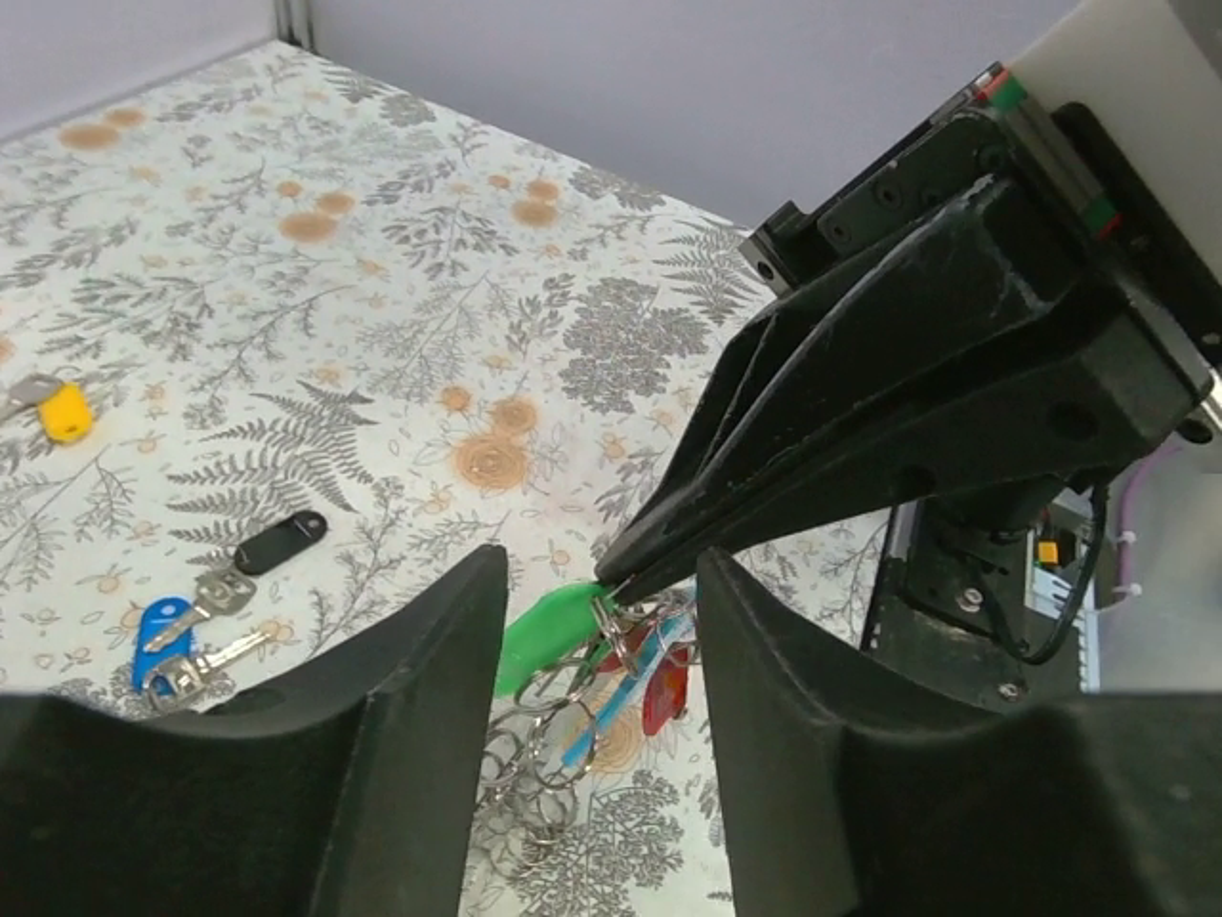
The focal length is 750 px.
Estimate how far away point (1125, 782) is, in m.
0.032
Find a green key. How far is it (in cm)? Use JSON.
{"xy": [558, 625], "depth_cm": 18.4}
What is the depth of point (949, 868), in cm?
4.8
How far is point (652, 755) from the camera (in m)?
0.344
